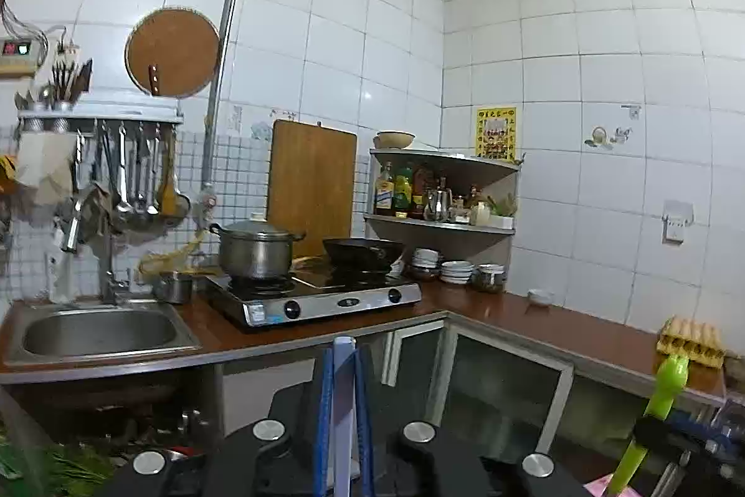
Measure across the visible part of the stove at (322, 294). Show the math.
True span ~ 74.4 cm
Endpoints: (210, 303), (419, 288)
Apparent span = sqrt((419 - 210)**2 + (303 - 288)**2) = 210 px
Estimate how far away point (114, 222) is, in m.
1.048
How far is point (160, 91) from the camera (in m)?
1.163
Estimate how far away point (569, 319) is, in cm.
140.3
